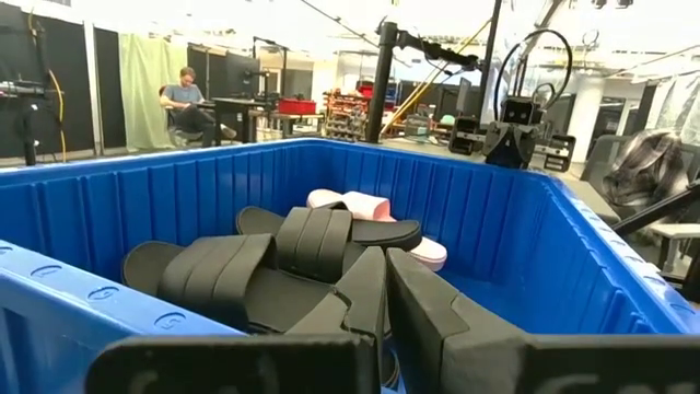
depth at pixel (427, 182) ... 60.8 cm
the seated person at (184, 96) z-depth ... 464.5 cm
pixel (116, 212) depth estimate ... 32.3 cm
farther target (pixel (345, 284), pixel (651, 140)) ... pixel (651, 140)
